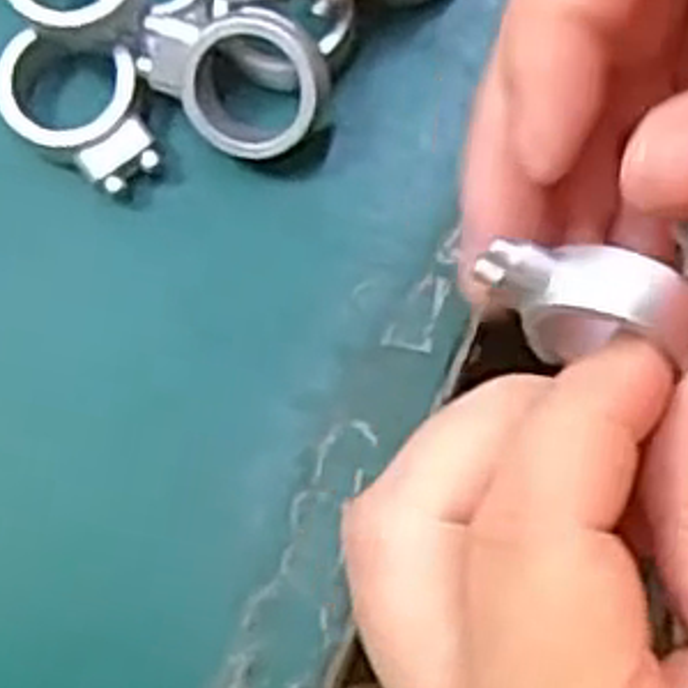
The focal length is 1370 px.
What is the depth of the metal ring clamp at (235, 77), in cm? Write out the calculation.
Opposite edges: (143, 74), (330, 74)
Real size ≈ 3.4 cm
Size in pixels = 330 − 143 = 187 px
Depth = focal length × real size ÷ size in pixels = 1370 × 3.4 ÷ 187 = 24.9 cm
